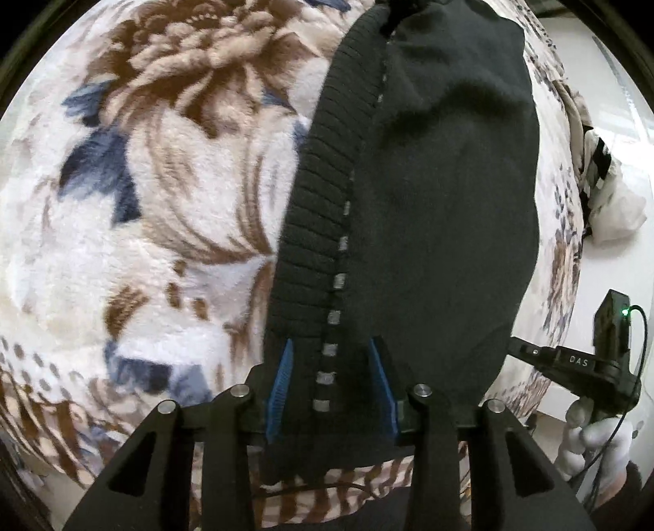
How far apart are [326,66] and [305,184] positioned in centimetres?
8.3

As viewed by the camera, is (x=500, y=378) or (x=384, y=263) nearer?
(x=384, y=263)

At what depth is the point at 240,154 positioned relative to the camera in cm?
10.4

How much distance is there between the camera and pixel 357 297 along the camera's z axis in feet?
0.44

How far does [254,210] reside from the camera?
0.11 meters

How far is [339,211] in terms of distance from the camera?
125 mm

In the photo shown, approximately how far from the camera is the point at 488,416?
0.06m

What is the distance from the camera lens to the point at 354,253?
131mm

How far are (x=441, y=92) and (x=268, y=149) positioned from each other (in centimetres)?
14.2

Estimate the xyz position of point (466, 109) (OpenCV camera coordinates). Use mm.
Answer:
(118, -143, 156)

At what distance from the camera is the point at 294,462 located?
0.424ft

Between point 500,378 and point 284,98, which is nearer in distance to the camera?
point 284,98

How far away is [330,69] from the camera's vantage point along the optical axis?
11.2 centimetres

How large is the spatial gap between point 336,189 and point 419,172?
60 millimetres

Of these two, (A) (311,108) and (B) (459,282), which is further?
(B) (459,282)

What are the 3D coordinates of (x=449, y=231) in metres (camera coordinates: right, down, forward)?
(0.084, -0.030, 0.160)

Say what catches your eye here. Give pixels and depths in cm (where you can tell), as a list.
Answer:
- floral fleece blanket (163, 204): 9.3 cm
- white cloth (614, 204)
- dark knit garment (429, 204): 14.9 cm

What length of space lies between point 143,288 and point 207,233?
4.2 centimetres
